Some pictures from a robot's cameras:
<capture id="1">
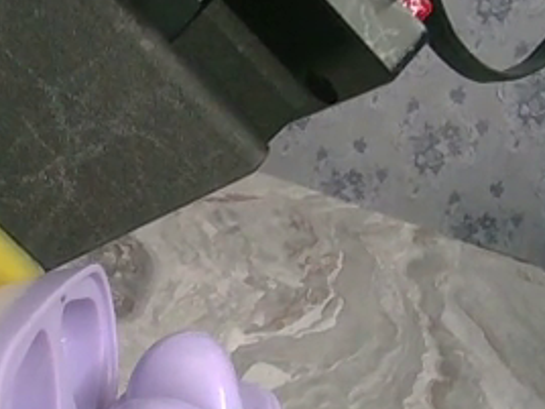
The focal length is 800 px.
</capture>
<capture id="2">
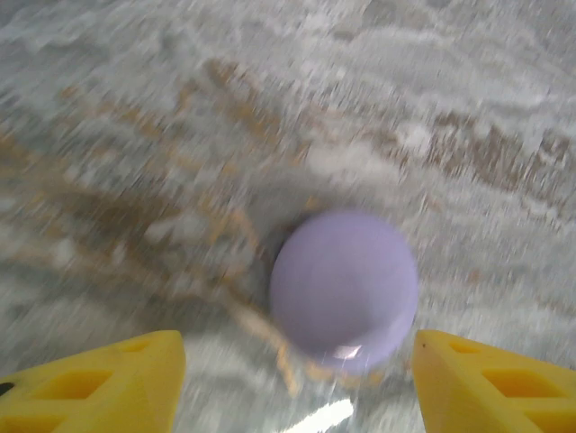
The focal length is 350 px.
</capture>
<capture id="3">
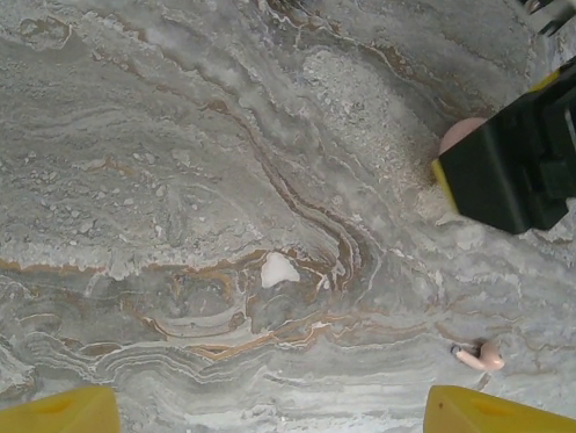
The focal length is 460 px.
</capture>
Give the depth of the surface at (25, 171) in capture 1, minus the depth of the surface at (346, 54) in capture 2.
-2.7 cm.
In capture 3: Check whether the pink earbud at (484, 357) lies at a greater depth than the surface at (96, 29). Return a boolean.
True
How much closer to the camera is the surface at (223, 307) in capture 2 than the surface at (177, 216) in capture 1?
44.5 cm.
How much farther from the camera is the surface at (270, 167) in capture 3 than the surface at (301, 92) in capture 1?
12.9 cm.
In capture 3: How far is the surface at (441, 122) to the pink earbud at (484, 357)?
14.8 cm.
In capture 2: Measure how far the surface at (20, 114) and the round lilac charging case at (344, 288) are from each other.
9.5 cm.
